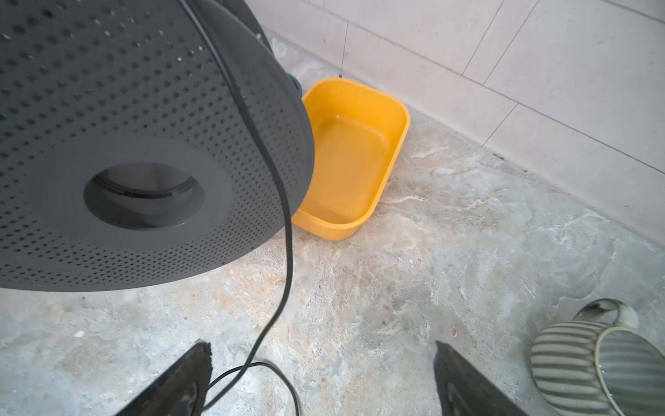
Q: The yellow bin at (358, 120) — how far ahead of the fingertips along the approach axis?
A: ~38.9 centimetres
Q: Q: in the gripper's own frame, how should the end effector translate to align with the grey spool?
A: Left: 7.7 centimetres; up: 8.6 centimetres
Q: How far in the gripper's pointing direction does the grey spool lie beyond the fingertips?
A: ~3.9 centimetres
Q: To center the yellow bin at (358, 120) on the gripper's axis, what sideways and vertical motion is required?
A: Right: 7.4 centimetres; up: 5.3 centimetres
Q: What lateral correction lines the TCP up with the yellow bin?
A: Right: 7.4 centimetres
